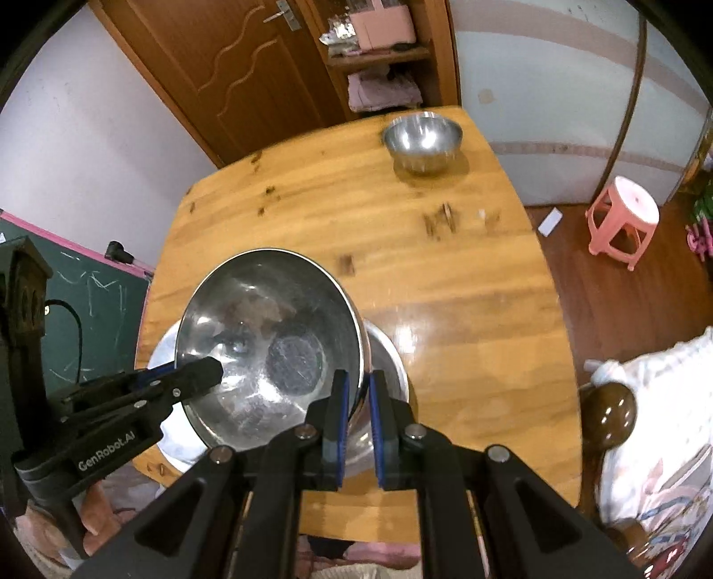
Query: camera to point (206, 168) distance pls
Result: 131.4cm.
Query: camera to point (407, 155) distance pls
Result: 29.9cm.
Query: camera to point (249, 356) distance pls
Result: 17.1cm.
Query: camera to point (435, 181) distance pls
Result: 34.1cm.
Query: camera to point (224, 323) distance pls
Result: 16.4cm.
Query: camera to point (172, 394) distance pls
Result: 11.9cm.
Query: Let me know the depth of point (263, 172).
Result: 46.3cm.
